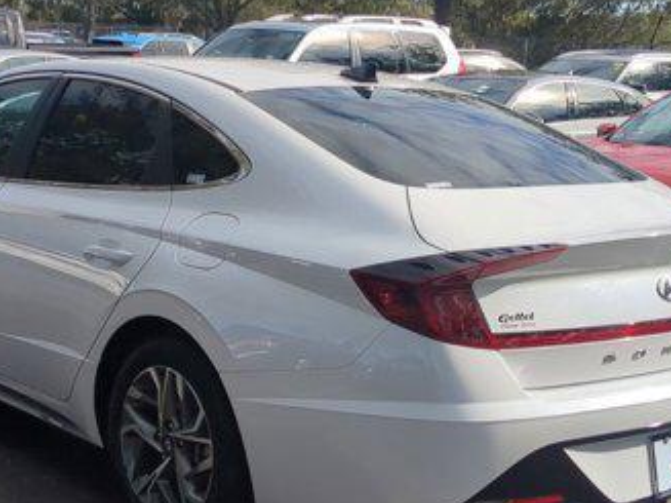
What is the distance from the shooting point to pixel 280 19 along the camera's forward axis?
15.2 meters

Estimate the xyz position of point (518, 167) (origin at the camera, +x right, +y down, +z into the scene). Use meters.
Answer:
(0.62, -0.29, 4.46)

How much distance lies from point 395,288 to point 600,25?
3525 centimetres

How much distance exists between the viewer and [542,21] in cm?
3747

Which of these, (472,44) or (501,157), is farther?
(472,44)

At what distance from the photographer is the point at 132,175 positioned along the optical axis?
4.59 metres

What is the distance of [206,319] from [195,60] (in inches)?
62.5

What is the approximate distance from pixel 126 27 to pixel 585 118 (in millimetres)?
30306

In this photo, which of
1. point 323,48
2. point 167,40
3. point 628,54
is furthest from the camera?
point 167,40

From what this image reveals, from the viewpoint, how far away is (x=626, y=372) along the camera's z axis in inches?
151

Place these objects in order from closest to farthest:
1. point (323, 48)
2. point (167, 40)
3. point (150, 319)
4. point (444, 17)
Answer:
point (150, 319) < point (323, 48) < point (167, 40) < point (444, 17)

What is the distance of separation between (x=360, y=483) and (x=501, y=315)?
615 mm

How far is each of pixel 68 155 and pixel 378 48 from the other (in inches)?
404

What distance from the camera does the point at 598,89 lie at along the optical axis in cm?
1427

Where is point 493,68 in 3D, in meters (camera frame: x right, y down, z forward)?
(2.21, -2.56, 18.44)

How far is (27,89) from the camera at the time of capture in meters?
5.29

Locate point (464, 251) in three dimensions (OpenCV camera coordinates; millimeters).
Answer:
(364, 1, 3670)

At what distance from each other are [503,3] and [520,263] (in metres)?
33.7

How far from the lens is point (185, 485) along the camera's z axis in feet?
13.7

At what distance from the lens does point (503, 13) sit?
37.1 m

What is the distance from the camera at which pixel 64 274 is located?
457cm

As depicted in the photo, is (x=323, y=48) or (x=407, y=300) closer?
(x=407, y=300)

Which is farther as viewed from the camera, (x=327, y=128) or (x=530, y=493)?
(x=327, y=128)
